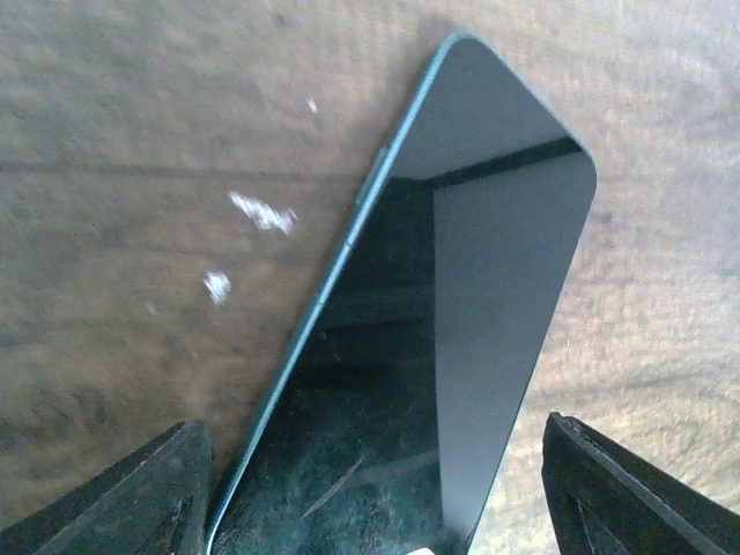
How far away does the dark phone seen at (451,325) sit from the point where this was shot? 12.5 centimetres
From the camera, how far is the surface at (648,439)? 17.6 centimetres
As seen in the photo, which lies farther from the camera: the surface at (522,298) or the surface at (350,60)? the surface at (522,298)
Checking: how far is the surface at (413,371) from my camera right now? 11.9 centimetres
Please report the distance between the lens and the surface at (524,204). 13.6 centimetres
